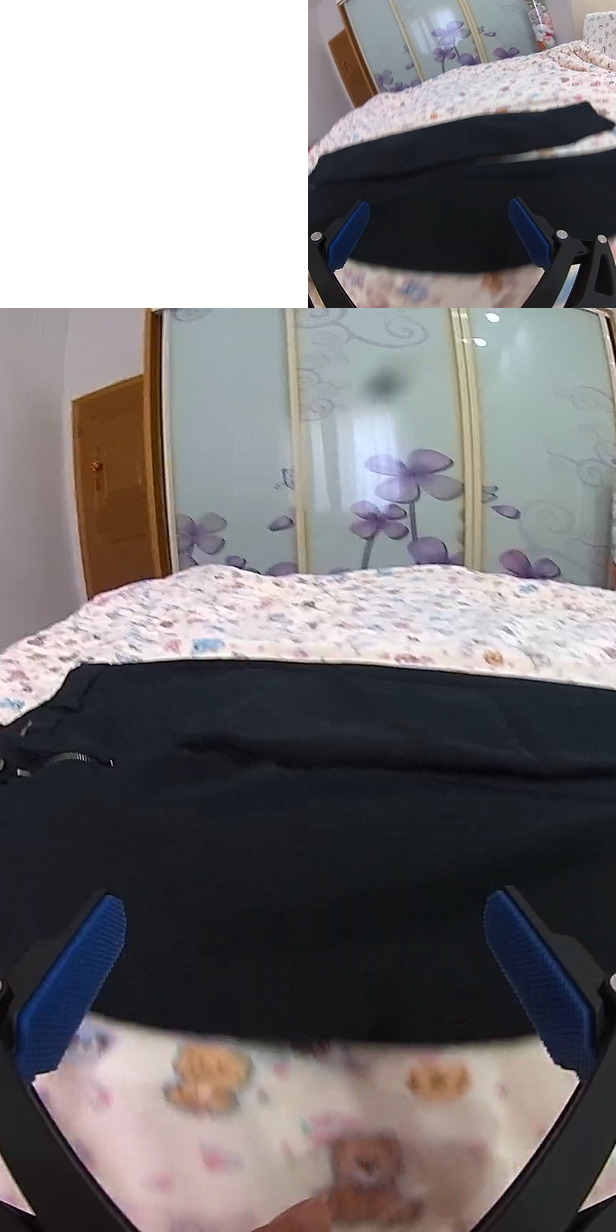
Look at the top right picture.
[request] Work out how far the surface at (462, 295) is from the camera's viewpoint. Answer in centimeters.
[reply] 12.2 cm
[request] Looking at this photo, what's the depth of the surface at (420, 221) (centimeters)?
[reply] 20.9 cm
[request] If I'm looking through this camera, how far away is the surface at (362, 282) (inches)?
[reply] 5.3 in
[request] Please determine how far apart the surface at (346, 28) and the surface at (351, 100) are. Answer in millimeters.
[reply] 1689 mm
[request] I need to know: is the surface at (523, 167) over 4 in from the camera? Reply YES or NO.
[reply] YES
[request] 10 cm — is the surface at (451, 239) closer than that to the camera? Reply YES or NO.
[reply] NO
